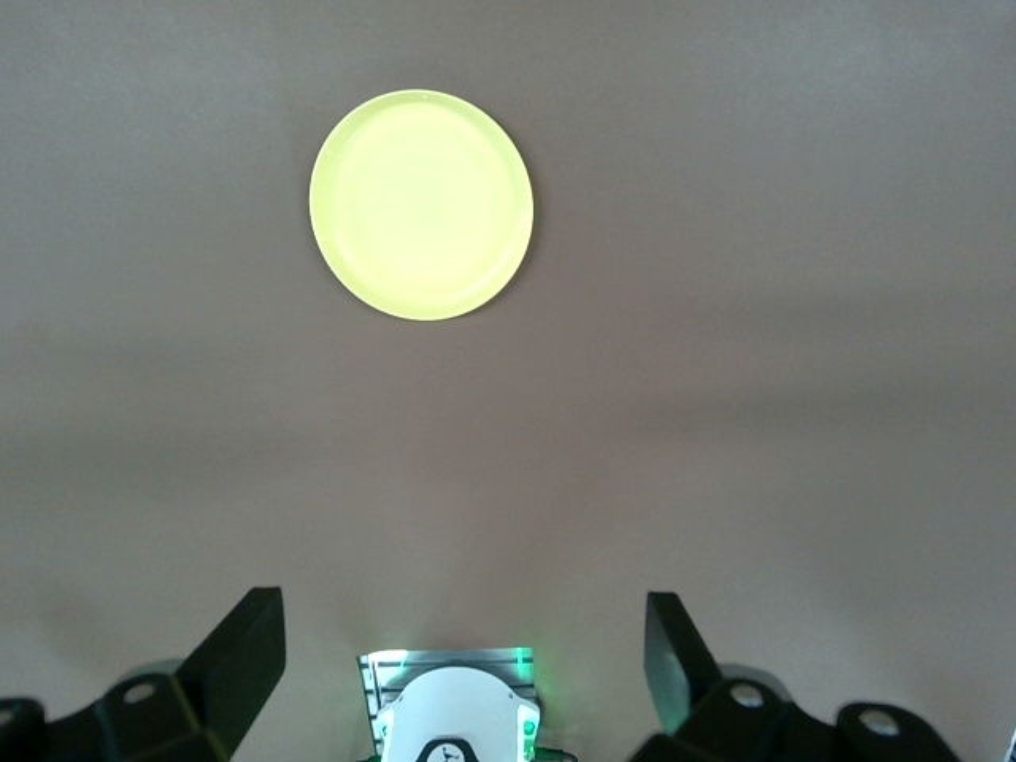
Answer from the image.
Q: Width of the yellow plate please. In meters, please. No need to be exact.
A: Approximately 0.19 meters
